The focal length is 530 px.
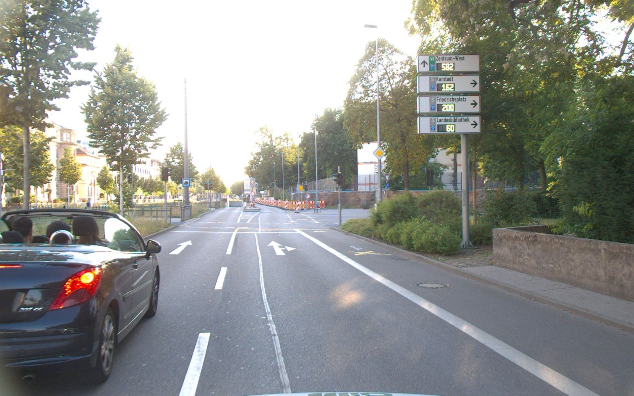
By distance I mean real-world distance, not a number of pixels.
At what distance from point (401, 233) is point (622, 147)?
8660 millimetres

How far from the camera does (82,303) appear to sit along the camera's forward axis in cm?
392

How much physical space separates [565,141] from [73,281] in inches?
365

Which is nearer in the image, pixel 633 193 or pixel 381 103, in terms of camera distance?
pixel 633 193

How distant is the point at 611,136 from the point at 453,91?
5.65m

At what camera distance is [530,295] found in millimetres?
8713

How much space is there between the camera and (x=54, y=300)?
140 inches

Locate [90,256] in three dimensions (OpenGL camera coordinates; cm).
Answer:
(-187, -47, -430)

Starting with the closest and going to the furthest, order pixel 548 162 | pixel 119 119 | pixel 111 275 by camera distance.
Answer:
pixel 111 275, pixel 548 162, pixel 119 119

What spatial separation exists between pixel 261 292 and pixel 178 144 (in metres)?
41.4

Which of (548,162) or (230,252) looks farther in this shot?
(230,252)

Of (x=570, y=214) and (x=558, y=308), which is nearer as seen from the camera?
(x=558, y=308)

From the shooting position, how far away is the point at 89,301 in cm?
395

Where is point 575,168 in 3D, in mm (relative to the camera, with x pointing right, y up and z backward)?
(5144, 506, -10838)

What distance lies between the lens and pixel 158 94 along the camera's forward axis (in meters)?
22.0

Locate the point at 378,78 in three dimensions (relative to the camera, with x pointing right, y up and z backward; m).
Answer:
(2.72, 5.38, -25.75)

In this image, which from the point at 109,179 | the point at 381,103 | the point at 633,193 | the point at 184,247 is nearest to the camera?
the point at 633,193

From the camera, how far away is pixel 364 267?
1249cm

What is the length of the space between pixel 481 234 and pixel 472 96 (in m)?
4.16

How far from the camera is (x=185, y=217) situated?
35.9 m

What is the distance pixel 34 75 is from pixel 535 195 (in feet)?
46.6

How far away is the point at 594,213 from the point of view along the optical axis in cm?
972

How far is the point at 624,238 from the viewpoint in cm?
918
